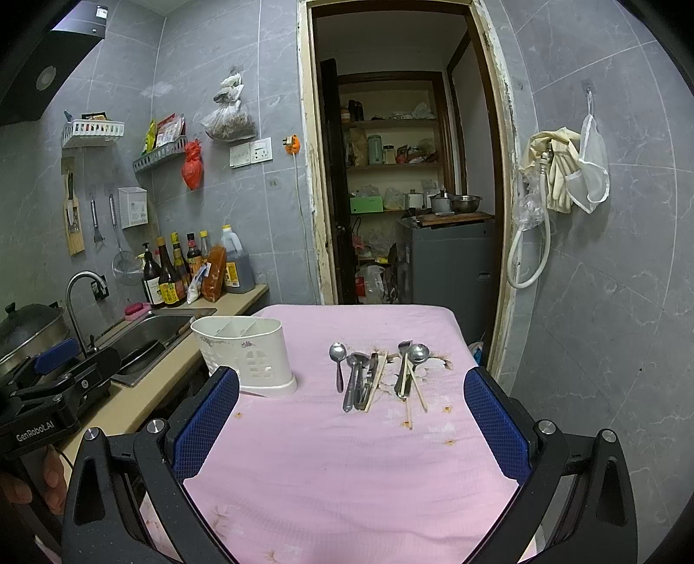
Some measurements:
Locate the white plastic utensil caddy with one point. x=245, y=349
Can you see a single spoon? yep
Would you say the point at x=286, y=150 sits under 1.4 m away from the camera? yep
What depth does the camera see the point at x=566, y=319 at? 0.663 m
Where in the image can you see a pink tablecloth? x=347, y=456
